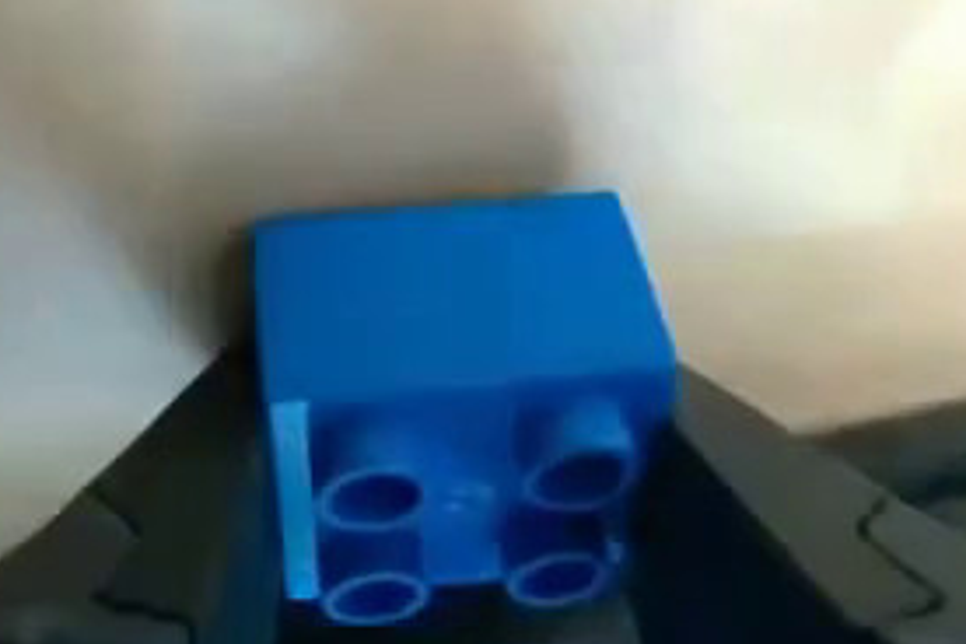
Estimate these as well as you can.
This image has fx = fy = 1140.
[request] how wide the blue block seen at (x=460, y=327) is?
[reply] 31 millimeters
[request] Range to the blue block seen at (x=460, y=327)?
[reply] 88 millimeters
